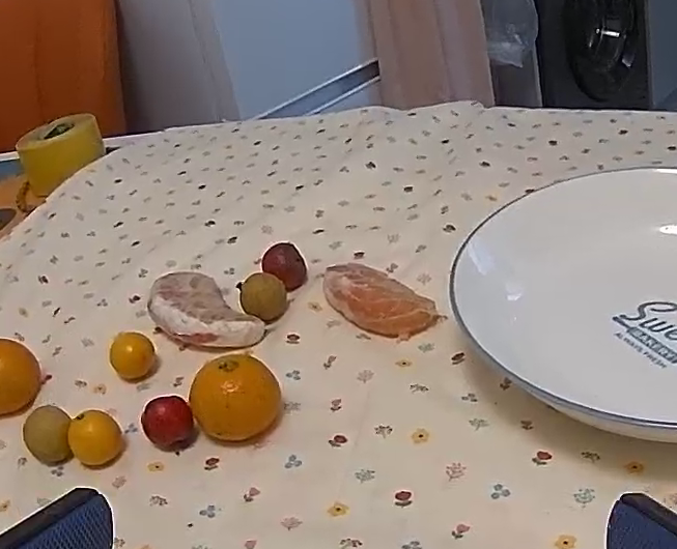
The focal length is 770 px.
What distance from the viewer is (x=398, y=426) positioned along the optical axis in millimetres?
325

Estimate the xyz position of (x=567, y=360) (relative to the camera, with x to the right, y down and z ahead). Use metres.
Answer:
(0.102, 0.038, 0.334)

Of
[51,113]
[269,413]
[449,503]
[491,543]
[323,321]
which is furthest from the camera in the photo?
[51,113]

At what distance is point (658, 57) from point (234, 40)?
5.222 ft

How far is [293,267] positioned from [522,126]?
0.253 metres

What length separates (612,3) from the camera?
1.906 metres

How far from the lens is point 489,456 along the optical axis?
11.73 inches

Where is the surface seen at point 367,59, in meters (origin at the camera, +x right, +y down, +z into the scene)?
(0.051, -0.391, 1.368)

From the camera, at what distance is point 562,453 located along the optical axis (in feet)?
0.958

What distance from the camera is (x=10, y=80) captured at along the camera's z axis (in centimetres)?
128.7

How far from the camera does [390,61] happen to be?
4.521 feet

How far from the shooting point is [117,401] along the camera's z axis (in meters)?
0.382

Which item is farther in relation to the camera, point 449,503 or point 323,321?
point 323,321

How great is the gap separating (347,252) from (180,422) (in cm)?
17.1

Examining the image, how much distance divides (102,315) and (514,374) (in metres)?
0.260

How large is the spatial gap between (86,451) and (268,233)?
211 mm

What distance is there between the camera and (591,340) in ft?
1.122

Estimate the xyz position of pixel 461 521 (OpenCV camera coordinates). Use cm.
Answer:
(4.6, 9.2, 27.7)

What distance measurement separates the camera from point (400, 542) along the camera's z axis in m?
0.271

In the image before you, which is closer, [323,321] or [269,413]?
[269,413]

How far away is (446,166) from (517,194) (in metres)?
0.070

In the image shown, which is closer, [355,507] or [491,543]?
[491,543]

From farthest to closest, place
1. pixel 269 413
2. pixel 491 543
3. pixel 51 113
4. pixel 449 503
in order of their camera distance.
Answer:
pixel 51 113 > pixel 269 413 > pixel 449 503 > pixel 491 543
